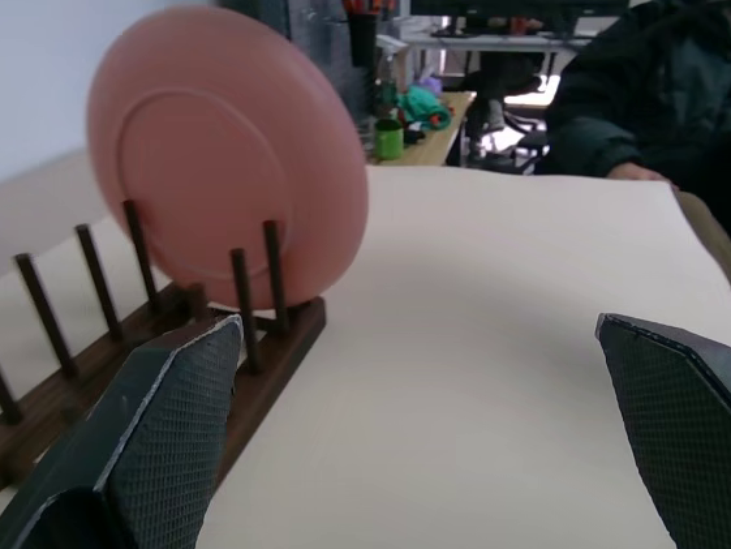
Camera distance of the surface at (730, 497)? Roughly is fine.
about 6 cm

Which is the far one, the surface at (203, 339) or the surface at (643, 184)?
the surface at (643, 184)

Depth reading at the surface at (620, 333)? Roughly is fine.
about 9 cm

Would the surface at (13, 400) be more than 10 cm from the camera in this shot?
yes

If you measured from the camera, would the surface at (214, 430) or the surface at (115, 467) be closer?
the surface at (115, 467)

Let me check the distance from the surface at (203, 339) to the surface at (730, 497). Roughly is fine.
about 8 cm

What's the length of the vector from the surface at (13, 400) to the surface at (115, 467)? Roughly is fine.
about 27 cm

What's the distance between the surface at (620, 333) and the surface at (643, 184)? Roughly is fine.
about 64 cm

